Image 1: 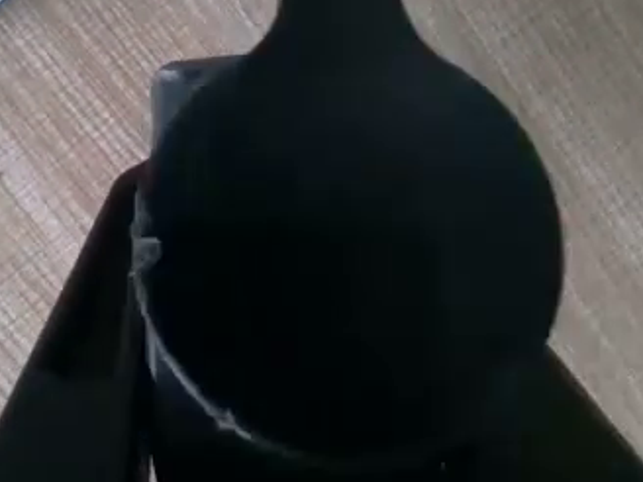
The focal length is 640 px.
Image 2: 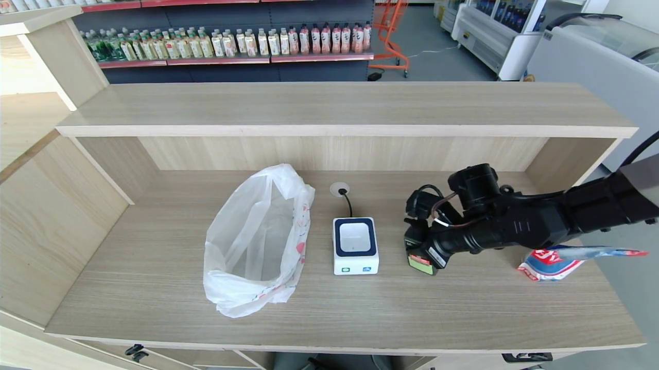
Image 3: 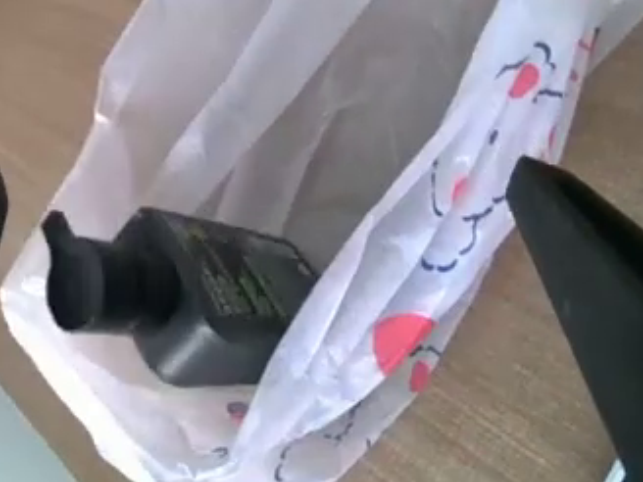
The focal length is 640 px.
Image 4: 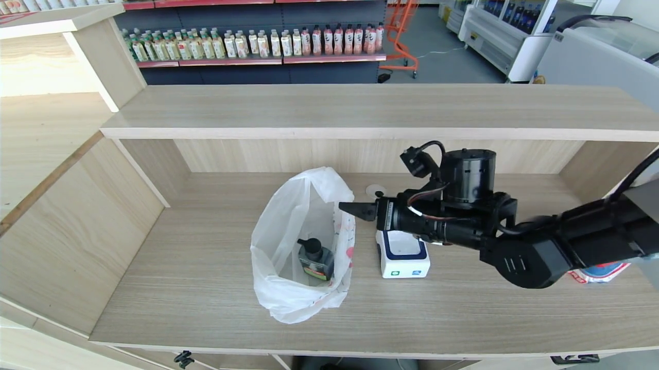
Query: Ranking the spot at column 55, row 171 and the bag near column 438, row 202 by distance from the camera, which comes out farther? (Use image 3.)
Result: The spot at column 55, row 171 lies farther out.
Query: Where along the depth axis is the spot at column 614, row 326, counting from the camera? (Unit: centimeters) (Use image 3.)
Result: Close to 9.9 centimetres.
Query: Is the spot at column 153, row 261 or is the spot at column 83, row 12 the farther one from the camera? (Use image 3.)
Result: The spot at column 83, row 12 lies farther out.
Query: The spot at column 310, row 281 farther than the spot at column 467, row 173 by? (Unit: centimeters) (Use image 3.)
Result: That's about 7.0 centimetres.
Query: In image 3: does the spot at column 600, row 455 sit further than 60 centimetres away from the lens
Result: no
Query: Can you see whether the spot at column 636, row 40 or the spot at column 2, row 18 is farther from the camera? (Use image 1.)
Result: It would be the spot at column 636, row 40.
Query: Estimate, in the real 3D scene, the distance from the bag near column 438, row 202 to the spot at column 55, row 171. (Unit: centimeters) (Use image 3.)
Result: Estimated: 29.5 centimetres.
